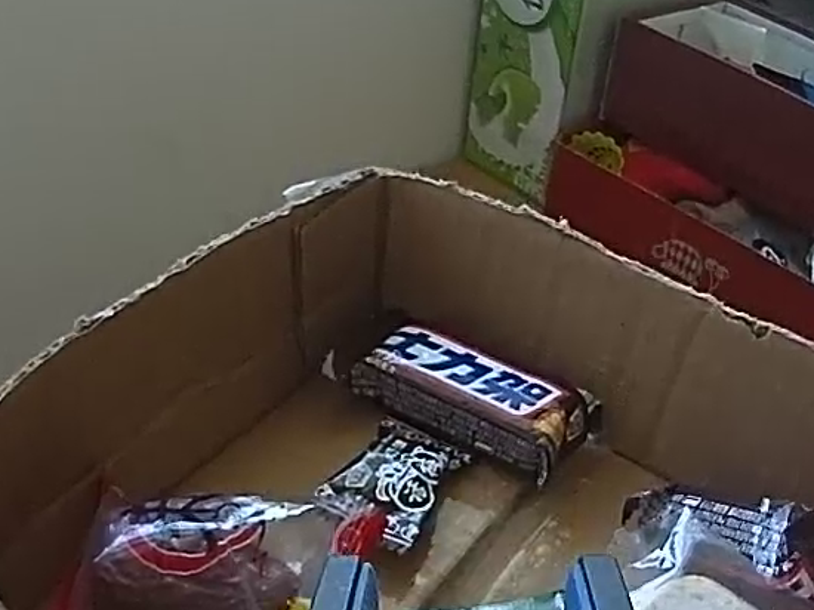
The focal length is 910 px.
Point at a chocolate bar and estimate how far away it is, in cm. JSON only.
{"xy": [472, 396], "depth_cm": 24.9}
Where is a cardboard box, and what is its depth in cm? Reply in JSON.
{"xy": [194, 285], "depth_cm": 22.8}
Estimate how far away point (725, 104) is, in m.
0.71
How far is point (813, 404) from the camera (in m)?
0.23
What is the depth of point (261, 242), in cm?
24.3
